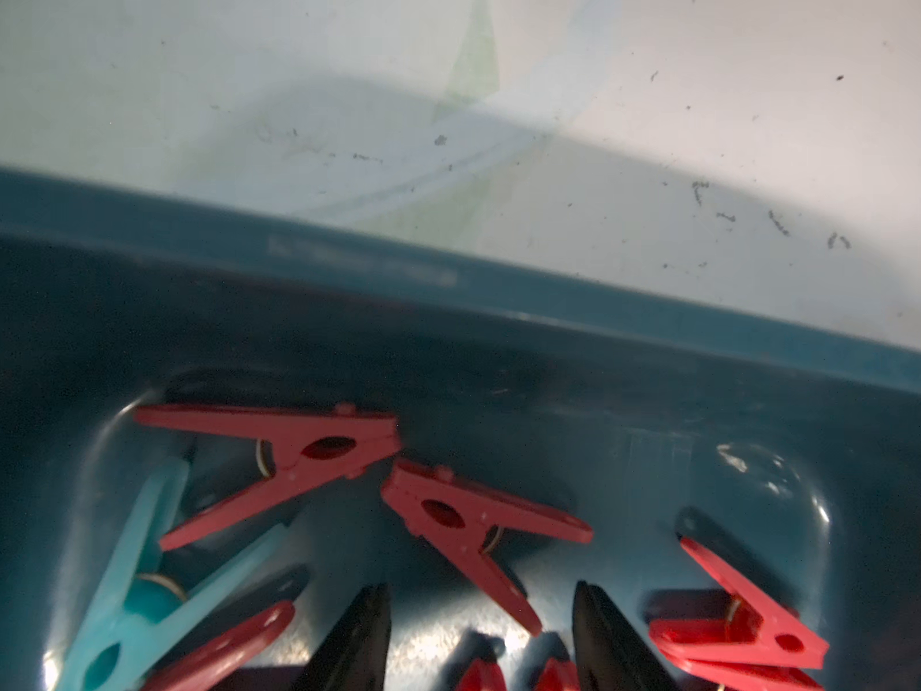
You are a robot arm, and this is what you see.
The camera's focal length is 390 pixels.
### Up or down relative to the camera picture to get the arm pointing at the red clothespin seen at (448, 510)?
up

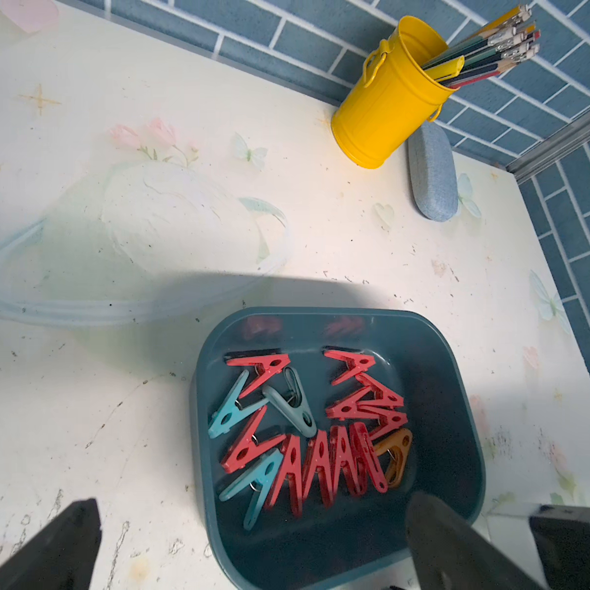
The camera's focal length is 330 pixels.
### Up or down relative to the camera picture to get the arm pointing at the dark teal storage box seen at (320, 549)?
down

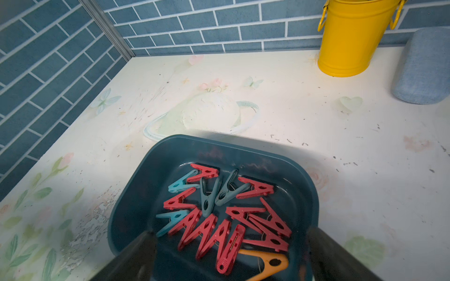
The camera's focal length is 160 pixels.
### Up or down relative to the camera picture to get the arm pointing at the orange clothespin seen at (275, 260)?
down

